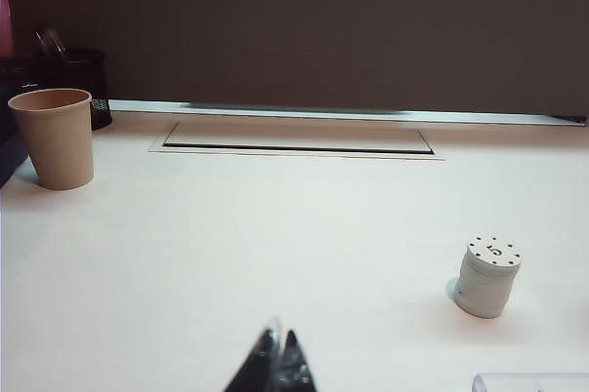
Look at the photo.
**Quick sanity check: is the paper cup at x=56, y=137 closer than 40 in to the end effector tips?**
Yes

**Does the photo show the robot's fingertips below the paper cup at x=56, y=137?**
Yes

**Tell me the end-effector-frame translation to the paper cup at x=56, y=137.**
Left 10.3 in / down 4.3 in / forward 13.5 in

